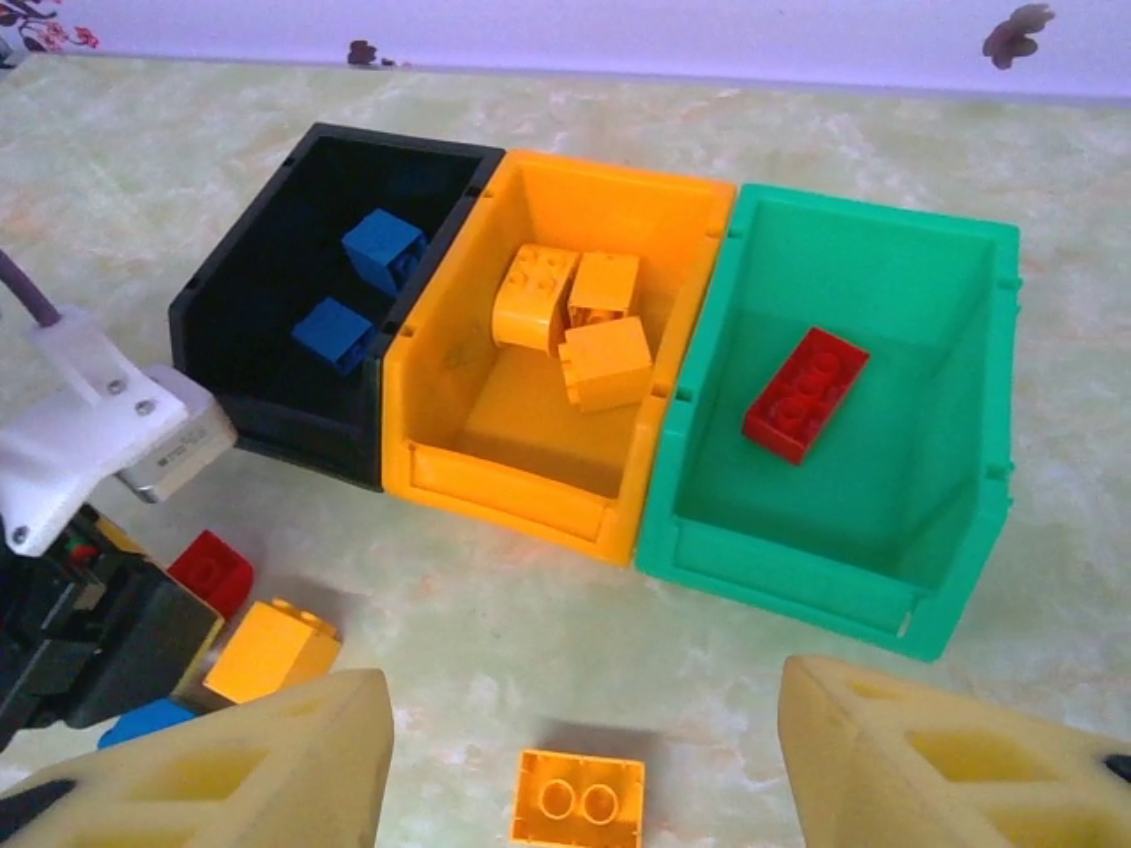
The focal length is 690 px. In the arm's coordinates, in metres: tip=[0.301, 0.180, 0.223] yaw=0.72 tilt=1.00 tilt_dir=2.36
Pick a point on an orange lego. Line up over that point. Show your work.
Orange lego: pixel (578, 804)
Spot straight below the gripper: (645, 797)
Error right in the image ≈ -0.025 m
Error up in the image ≈ -0.001 m
Image right, in the arm's axes = (cos(yaw), sin(yaw)) = (cos(0.72), sin(0.72)) = (0.752, 0.659)
Image up, in the arm's axes = (-sin(yaw), cos(yaw)) = (-0.659, 0.752)
Move = error right × image right + error up × image up = -0.025 × (0.752, 0.659) + (-0.001) × (-0.659, 0.752) = (-0.018, -0.017) m
New position = tip + move = (0.301, 0.180) + (-0.018, -0.017) = (0.283, 0.163) m
Distance to move = √((-0.018)² + (-0.017)²) = 0.025 m
Lined up before the move (within 0.02 m)? 0.025 ≥ 0.02, so no
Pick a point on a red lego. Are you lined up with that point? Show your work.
Red lego: pixel (808, 394)
Spot straight below the gripper: (645, 797)
Error right in the image ≈ 0.090 m
Error up in the image ≈ 0.166 m
Image right, in the arm's axes = (cos(yaw), sin(yaw)) = (cos(0.72), sin(0.72)) = (0.752, 0.659)
Image up, in the arm's axes = (-sin(yaw), cos(yaw)) = (-0.659, 0.752)
Move = error right × image right + error up × image up = 0.090 × (0.752, 0.659) + 0.166 × (-0.659, 0.752) = (-0.042, 0.184) m
New position = tip + move = (0.301, 0.180) + (-0.042, 0.184) = (0.259, 0.364) m
Distance to move = √((-0.042)² + 0.184²) = 0.189 m
Lined up (within 0.02 m)? 0.189 ≥ 0.02, so no
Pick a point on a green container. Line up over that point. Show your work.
Green container: pixel (831, 585)
Spot straight below the gripper: (645, 797)
Error right in the image ≈ 0.078 m
Error up in the image ≈ 0.069 m
Image right, in the arm's axes = (cos(yaw), sin(yaw)) = (cos(0.72), sin(0.72)) = (0.752, 0.659)
Image up, in the arm's axes = (-sin(yaw), cos(yaw)) = (-0.659, 0.752)
Move = error right × image right + error up × image up = 0.078 × (0.752, 0.659) + 0.069 × (-0.659, 0.752) = (0.013, 0.103) m
New position = tip + move = (0.301, 0.180) + (0.013, 0.103) = (0.314, 0.283) m
Distance to move = √(0.013² + 0.103²) = 0.104 m
Lined up before the move (within 0.02 m)? 0.104 ≥ 0.02, so no
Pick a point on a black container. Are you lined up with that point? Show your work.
Black container: pixel (239, 310)
Spot straight below the gripper: (645, 797)
Error right in the image ≈ -0.193 m
Error up in the image ≈ 0.226 m
Image right, in the arm's axes = (cos(yaw), sin(yaw)) = (cos(0.72), sin(0.72)) = (0.752, 0.659)
Image up, in the arm's axes = (-sin(yaw), cos(yaw)) = (-0.659, 0.752)
Move = error right × image right + error up × image up = -0.193 × (0.752, 0.659) + 0.226 × (-0.659, 0.752) = (-0.294, 0.043) m
New position = tip + move = (0.301, 0.180) + (-0.294, 0.043) = (0.007, 0.223) m
Distance to move = √((-0.294)² + 0.043²) = 0.297 m
Lined up (within 0.02 m)? 0.297 ≥ 0.02, so no
